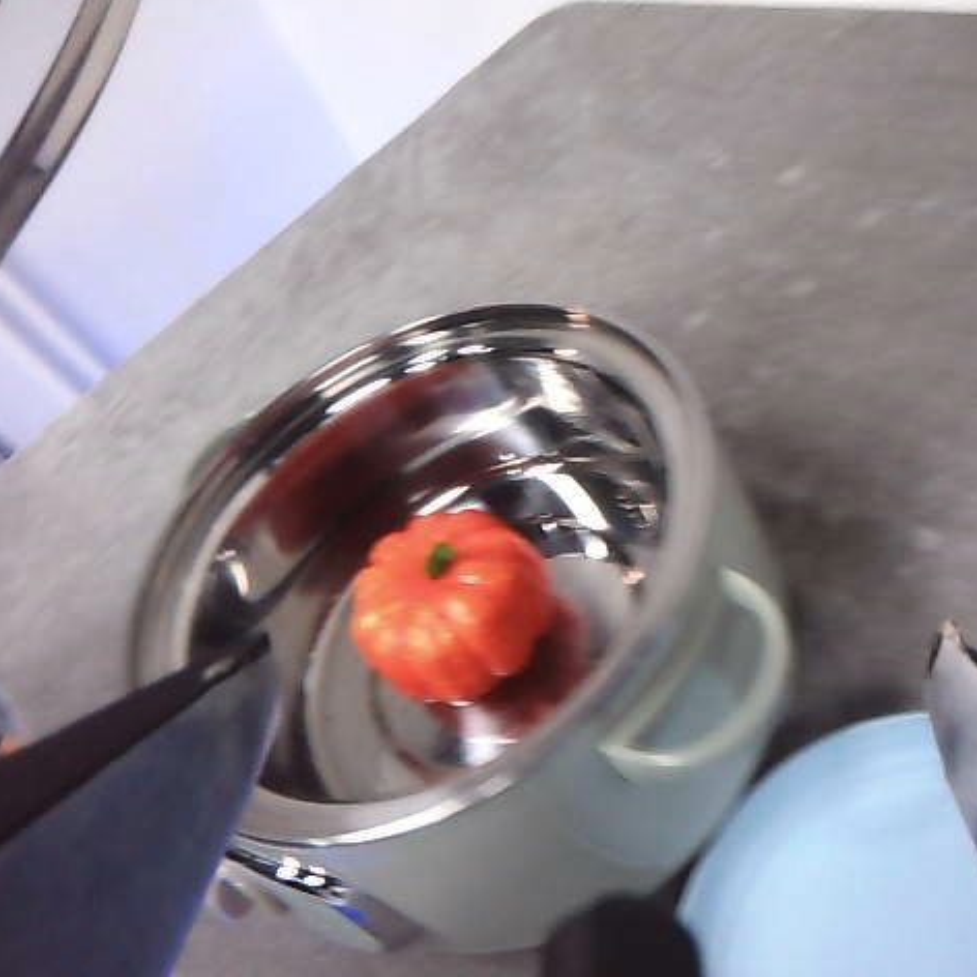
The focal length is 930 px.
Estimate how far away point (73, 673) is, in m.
0.567
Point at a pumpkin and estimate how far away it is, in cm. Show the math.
Pixel: (454, 588)
Edge pixels: (368, 659), (533, 549)
Span in the image = sqrt((533 - 368)**2 + (659 - 549)**2) = 198 px
Real span ~ 7.8 cm
Distance from the camera = focal length * real span / span in the image = 930 * 7.8 / 198 = 36.6 cm
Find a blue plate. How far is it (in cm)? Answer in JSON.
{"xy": [845, 872], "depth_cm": 34.8}
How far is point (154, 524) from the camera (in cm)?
63.5
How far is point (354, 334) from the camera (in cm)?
70.0
